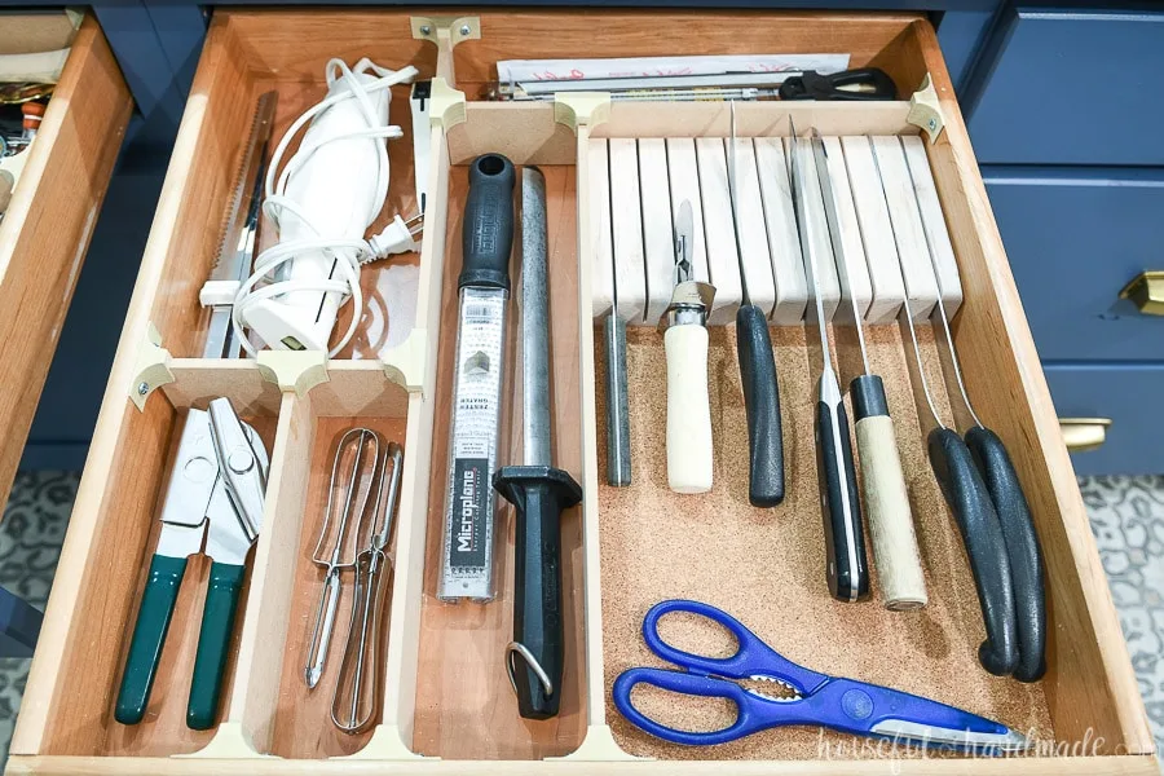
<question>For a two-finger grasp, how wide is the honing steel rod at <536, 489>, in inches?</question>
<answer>approximately 1.9 in</answer>
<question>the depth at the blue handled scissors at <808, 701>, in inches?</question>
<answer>approximately 31.7 in</answer>
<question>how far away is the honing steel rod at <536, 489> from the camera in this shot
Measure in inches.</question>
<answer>approximately 33.3 in</answer>
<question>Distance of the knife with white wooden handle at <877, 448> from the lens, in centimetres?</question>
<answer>approximately 84.8 cm</answer>
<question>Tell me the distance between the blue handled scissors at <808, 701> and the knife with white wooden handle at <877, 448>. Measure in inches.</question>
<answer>approximately 6.2 in</answer>
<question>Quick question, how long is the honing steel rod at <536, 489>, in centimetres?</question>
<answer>approximately 32.7 cm</answer>
